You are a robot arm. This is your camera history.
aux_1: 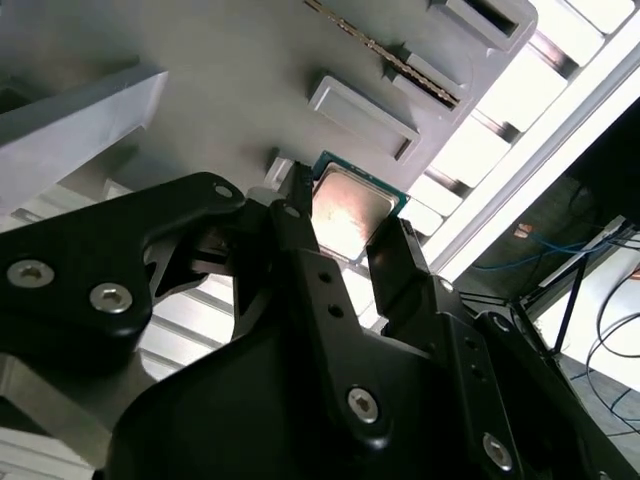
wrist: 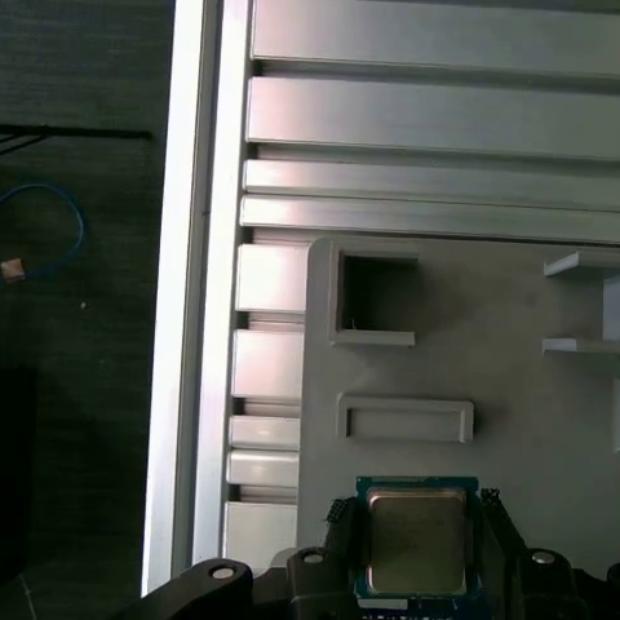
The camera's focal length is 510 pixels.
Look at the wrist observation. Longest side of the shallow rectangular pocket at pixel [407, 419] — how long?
roughly 5.8 centimetres
